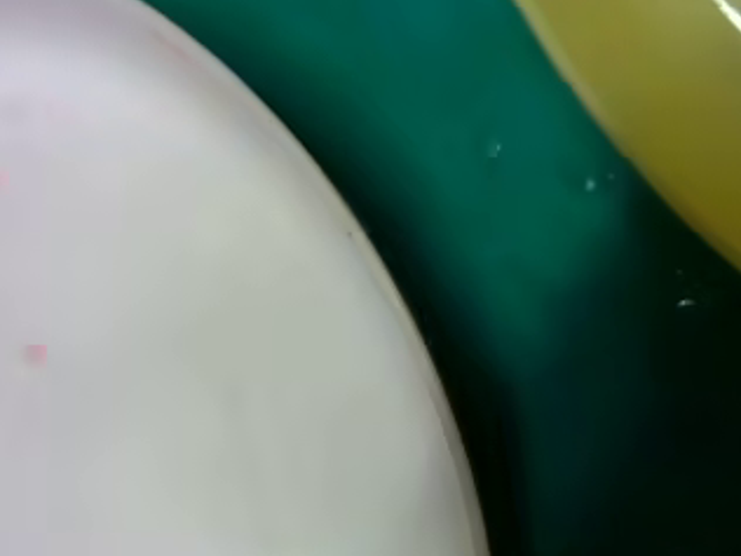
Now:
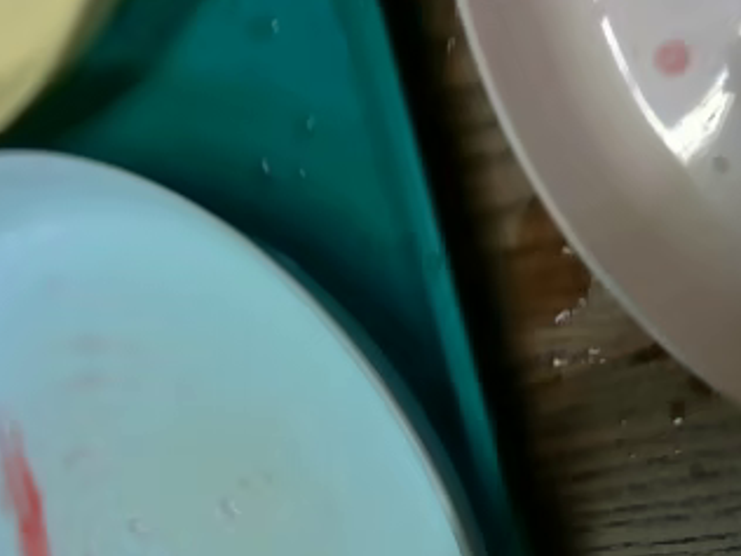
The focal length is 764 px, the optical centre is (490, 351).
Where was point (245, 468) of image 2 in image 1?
out of view
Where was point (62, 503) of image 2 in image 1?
out of view
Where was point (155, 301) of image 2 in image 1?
out of view
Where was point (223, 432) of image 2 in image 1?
out of view
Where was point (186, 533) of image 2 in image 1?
out of view
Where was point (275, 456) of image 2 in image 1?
out of view
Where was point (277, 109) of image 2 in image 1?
out of view
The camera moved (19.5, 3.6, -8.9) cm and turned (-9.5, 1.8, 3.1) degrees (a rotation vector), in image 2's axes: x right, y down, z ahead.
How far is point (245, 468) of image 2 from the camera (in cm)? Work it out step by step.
Match in image 1: out of view, so can't triangulate
Estimated depth: about 15.3 cm
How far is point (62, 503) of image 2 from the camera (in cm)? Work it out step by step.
Match in image 1: out of view, so can't triangulate
Estimated depth: about 17.3 cm
